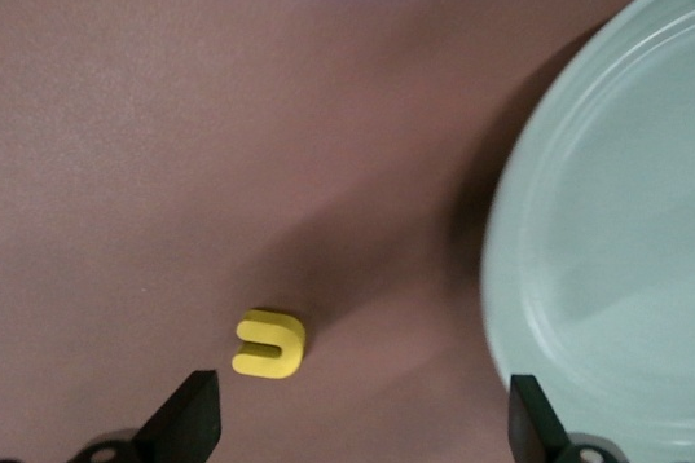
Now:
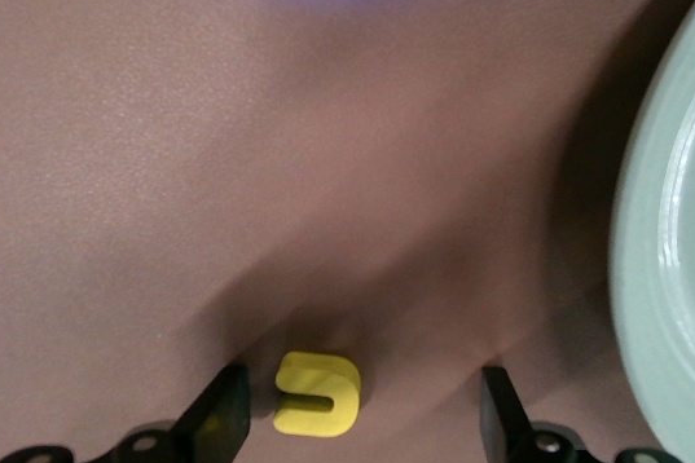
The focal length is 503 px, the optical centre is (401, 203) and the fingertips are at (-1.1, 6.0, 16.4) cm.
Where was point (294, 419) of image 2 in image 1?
[248, 362]
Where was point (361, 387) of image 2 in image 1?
[305, 339]
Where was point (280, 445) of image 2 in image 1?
[235, 382]
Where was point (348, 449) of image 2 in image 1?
[291, 388]
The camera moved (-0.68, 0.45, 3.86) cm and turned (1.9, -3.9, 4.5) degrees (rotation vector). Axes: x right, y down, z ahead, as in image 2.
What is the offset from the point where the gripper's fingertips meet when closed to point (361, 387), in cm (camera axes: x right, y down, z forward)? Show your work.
Match in image 1: (305, 339)
Lens distortion: small
Corrected for the turn = (305, 339) rotated by (-1.9, 3.9, -4.5) degrees = (351, 361)
Disparity in y = 361 - 387 = -26 px
Pixels from centre = 361 - 203 = 158 px
Depth = (focal length * move down - pixels from centre * move ahead) / disparity = (503 * 0.45 - 158 * 3.86) / (-26) = (226.35 - 609.88) / (-26) = -383.53 / (-26) = 14.8 cm
Right of the camera = (x - centre x) * depth / focal length = (361 - 401) * 14.8 / 503 = -1.2 cm
Down from the camera = (y - centre y) * depth / focal length = (387 - 203) * 14.8 / 503 = 5.4 cm
Offset = (right, down, depth) - fingertips = (-1.2, 5.4, 14.8) - (-1.1, 6.0, 16.4) = (-0.1, -0.6, -1.6) cm
Is that point where the fingertips would close? yes
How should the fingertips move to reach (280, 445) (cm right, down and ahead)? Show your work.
Match in image 1: (235, 382)
Lens distortion: small
Corrected for the turn = (235, 382) rotated by (-1.9, 3.9, -4.5) degrees = (285, 409)
Disparity in y = 409 - 445 = -36 px
Pixels from centre = 409 - 203 = 206 px
Depth = (focal length * move down - pixels from centre * move ahead) / disparity = (503 * 0.45 - 206 * 3.86) / (-36) = (226.35 - 795.16) / (-36) = -568.81 / (-36) = 15.8 cm
Right of the camera = (x - centre x) * depth / focal length = (280 - 401) * 15.8 / 503 = -3.8 cm
Down from the camera = (y - centre y) * depth / focal length = (445 - 203) * 15.8 / 503 = 7.6 cm
Offset = (right, down, depth) - fingertips = (-3.8, 7.6, 15.8) - (-1.1, 6.0, 16.4) = (-2.7, 1.6, -0.6) cm
Is that point where the fingertips would close? maybe
